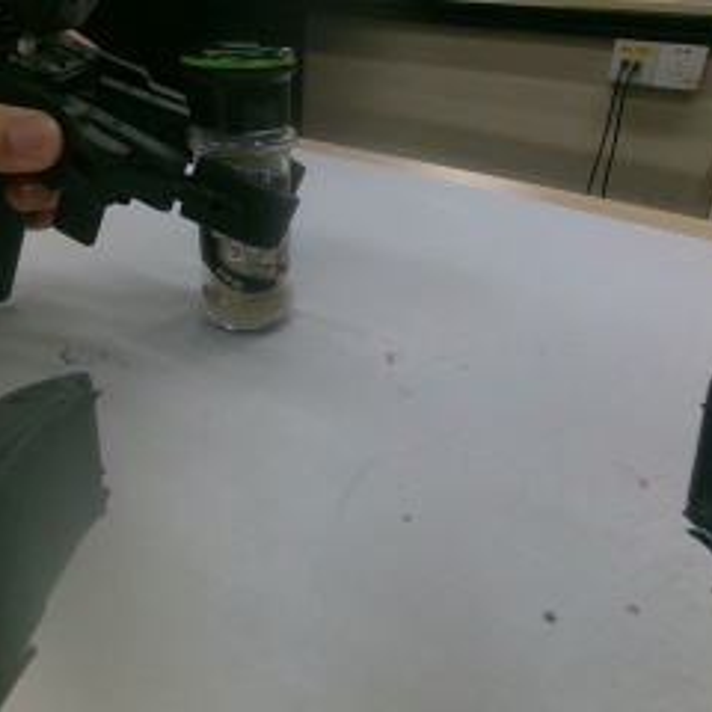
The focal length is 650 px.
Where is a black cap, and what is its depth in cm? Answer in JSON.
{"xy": [238, 72], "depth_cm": 22.1}
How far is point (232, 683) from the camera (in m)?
0.14
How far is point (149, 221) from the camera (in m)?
0.39
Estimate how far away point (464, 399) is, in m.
0.24
